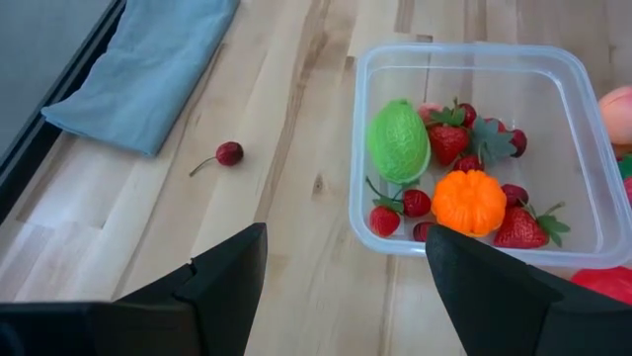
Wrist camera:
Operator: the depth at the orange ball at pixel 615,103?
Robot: The camera is separated from the orange ball at pixel 615,103 by 26.2 centimeters.
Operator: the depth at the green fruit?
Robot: The camera is separated from the green fruit by 24.3 centimeters.
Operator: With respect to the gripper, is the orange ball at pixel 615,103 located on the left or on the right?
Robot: To reach the orange ball at pixel 615,103, the hand has to go right.
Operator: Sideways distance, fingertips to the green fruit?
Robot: The left-right offset of the green fruit with respect to the end effector is 5.0 centimeters right.
